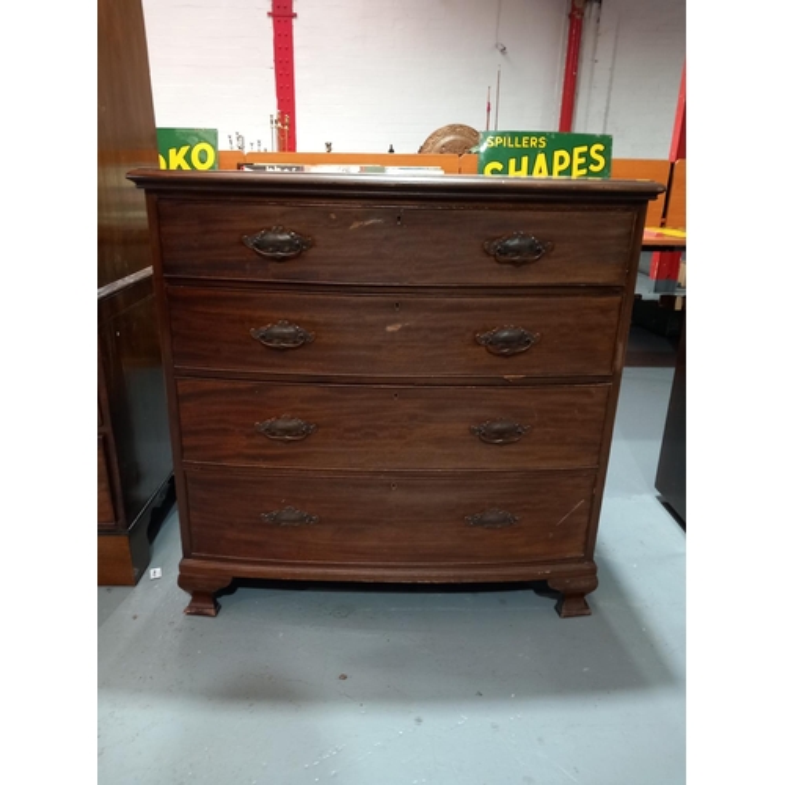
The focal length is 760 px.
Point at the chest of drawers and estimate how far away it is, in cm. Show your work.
Pixel: (393, 372)
Edges: (167, 372), (619, 372)
Size in the image = 619 - 167 = 452 px
Real size ~ 95.3 cm
Depth = focal length * real size / size in the image = 760 * 95.3 / 452 = 160.2 cm
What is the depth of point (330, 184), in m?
1.457
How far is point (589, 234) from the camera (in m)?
1.525
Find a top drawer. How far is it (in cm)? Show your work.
Pixel: (394, 242)
Edges: (164, 237), (630, 247)
Size in the image = sqrt((630 - 164)**2 + (247 - 237)**2) = 466 px
Real size ~ 93.3 cm
Depth = focal length * real size / size in the image = 760 * 93.3 / 466 = 152.2 cm
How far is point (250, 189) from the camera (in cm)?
147.2
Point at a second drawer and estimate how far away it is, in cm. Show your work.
Pixel: (393, 333)
Edges: (173, 330), (616, 339)
Size in the image = sqrt((616 - 173)**2 + (339 - 330)**2) = 443 px
Real size ~ 91.8 cm
Depth = focal length * real size / size in the image = 760 * 91.8 / 443 = 157.5 cm
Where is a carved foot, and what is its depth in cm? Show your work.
Pixel: (203, 592)
Edges: (178, 581), (220, 606)
Size in the image = sqrt((220 - 178)**2 + (606 - 581)**2) = 49 px
Real size ~ 11.6 cm
Depth = focal length * real size / size in the image = 760 * 11.6 / 49 = 179.9 cm
